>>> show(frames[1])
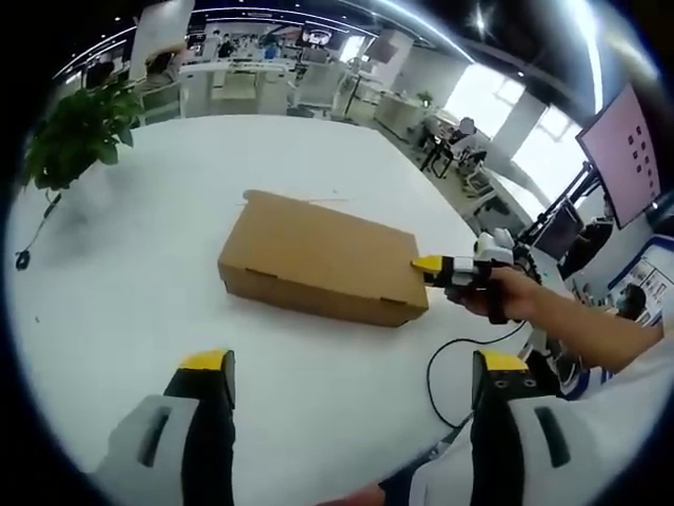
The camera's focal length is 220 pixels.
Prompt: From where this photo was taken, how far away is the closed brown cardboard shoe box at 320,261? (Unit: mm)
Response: Approximately 291 millimetres

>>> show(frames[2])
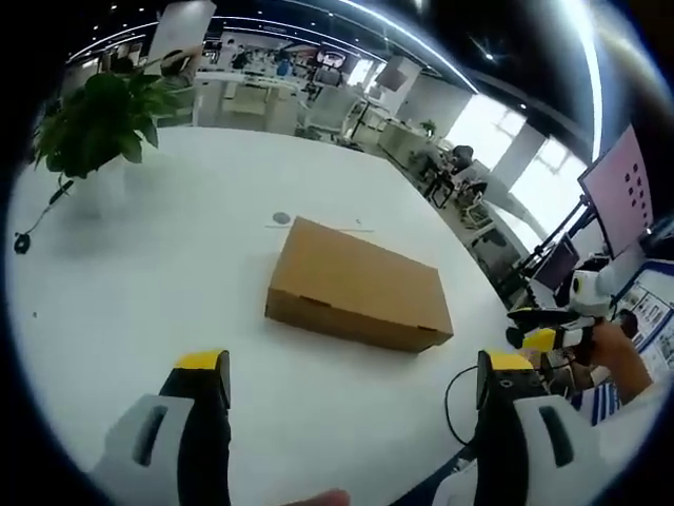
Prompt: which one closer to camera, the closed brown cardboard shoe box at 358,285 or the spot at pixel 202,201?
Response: The closed brown cardboard shoe box at 358,285

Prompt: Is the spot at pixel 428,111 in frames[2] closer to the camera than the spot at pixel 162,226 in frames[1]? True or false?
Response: False

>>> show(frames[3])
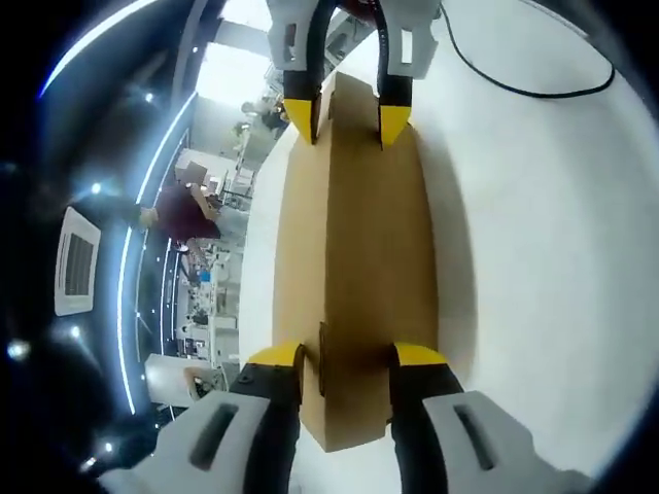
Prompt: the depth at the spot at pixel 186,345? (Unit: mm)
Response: Approximately 3888 millimetres

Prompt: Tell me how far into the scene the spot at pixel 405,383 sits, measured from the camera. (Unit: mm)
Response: Approximately 72 millimetres

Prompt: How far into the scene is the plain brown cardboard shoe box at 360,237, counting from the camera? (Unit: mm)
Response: Approximately 127 millimetres

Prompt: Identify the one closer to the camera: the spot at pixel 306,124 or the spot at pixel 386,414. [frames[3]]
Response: The spot at pixel 386,414

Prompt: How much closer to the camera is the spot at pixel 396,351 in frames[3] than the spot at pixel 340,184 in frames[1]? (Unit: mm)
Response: 481 millimetres

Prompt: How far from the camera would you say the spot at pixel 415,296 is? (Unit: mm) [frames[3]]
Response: Approximately 148 millimetres

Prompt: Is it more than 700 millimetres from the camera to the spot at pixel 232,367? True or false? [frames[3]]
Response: True

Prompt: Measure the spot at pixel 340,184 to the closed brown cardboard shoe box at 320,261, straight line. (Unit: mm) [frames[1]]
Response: Approximately 354 millimetres

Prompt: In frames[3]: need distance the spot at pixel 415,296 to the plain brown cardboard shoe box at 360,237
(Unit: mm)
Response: Approximately 62 millimetres

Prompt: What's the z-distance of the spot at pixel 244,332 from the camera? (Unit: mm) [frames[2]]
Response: Approximately 284 millimetres

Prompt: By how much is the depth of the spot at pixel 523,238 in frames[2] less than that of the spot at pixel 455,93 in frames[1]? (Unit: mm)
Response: 2161 millimetres

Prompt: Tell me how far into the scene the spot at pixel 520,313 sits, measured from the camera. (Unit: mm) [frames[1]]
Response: Approximately 267 millimetres

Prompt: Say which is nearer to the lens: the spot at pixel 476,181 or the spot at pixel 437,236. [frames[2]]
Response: The spot at pixel 437,236

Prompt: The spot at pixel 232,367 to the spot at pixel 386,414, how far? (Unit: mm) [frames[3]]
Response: Approximately 2138 millimetres

